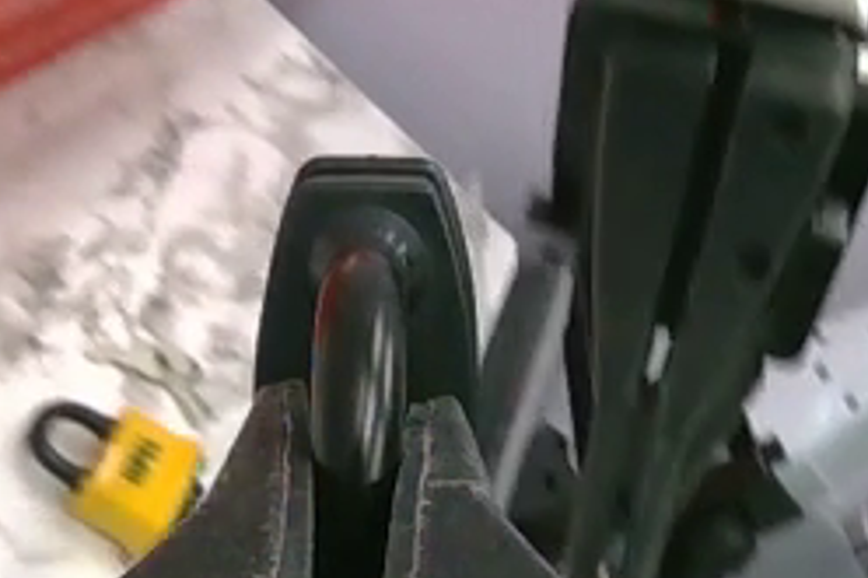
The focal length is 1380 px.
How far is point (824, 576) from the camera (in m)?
0.906
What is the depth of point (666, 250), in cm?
29.3
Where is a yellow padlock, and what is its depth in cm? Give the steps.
Location: (134, 485)
Edge pixels: (74, 516), (146, 417)
Size in the image = √((146 − 74)² + (516 − 417)²) = 122 px
Actual size ≈ 4.5 cm
Depth = focal length × actual size ÷ size in the image = 1380 × 4.5 ÷ 122 = 50.9 cm
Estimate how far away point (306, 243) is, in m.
0.153
